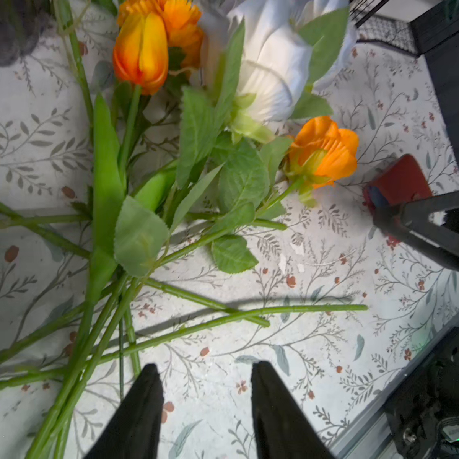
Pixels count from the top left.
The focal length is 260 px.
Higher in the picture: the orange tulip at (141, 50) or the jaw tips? The orange tulip at (141, 50)
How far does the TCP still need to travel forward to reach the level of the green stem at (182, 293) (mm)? ~93 millimeters
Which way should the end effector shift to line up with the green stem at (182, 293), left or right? Left
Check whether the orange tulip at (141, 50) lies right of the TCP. No
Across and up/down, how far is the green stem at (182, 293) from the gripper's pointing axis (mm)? Left by 16 millimeters, down by 43 millimeters
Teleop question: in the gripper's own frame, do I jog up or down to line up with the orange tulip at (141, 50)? Up
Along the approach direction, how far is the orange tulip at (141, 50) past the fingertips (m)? ~0.113 meters
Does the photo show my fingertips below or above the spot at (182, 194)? Below
